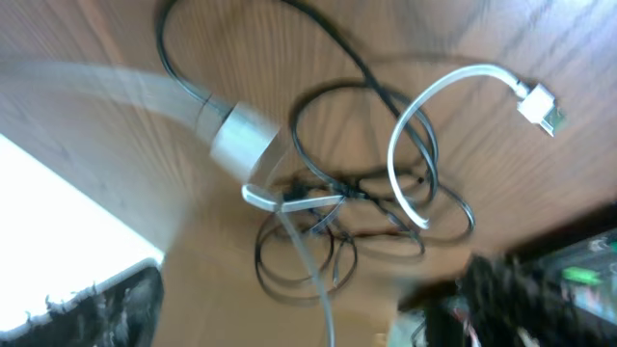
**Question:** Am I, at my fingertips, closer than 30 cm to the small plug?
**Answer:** Yes.

